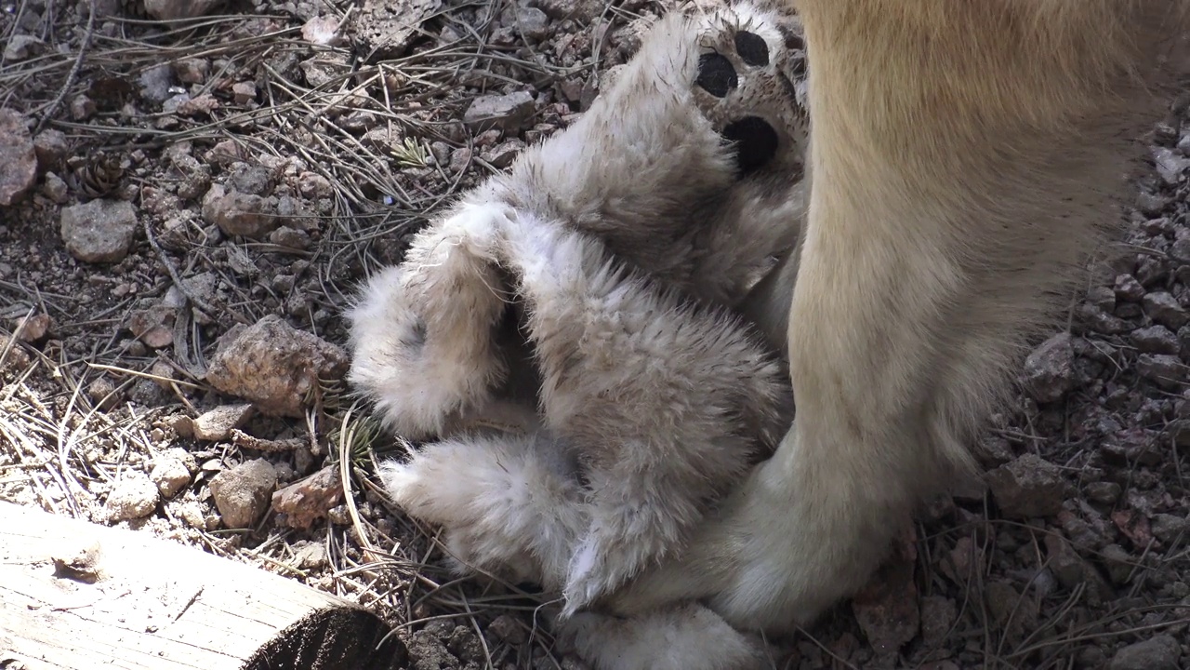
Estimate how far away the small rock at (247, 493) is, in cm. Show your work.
Edge pixels: (214, 500), (277, 476)
Actual size ≈ 13.5 cm
Size in the image = √((277 - 214)² + (500 - 476)²) = 67 px
Focal length ≈ 1050 px
Distance from the camera = focal length × actual size / size in the image = 1050 × 13.5 / 67 = 211.6 cm
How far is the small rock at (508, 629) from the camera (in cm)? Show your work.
Edge pixels: (490, 622), (527, 639)
Actual size ≈ 7.5 cm
Size in the image = √((527 - 490)² + (639 - 622)²) = 41 px
Distance from the camera = focal length × actual size / size in the image = 1050 × 7.5 / 41 = 192.1 cm
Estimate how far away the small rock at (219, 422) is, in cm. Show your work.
Edge pixels: (194, 436), (253, 407)
Actual size ≈ 13.9 cm
Size in the image = √((253 - 194)² + (436 - 407)²) = 66 px
Distance from the camera = focal length × actual size / size in the image = 1050 × 13.9 / 66 = 221.1 cm
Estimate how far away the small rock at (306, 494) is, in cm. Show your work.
Edge pixels: (275, 519), (342, 486)
Actual size ≈ 15.1 cm
Size in the image = √((342 - 275)² + (519 - 486)²) = 75 px
Distance from the camera = focal length × actual size / size in the image = 1050 × 15.1 / 75 = 211.4 cm
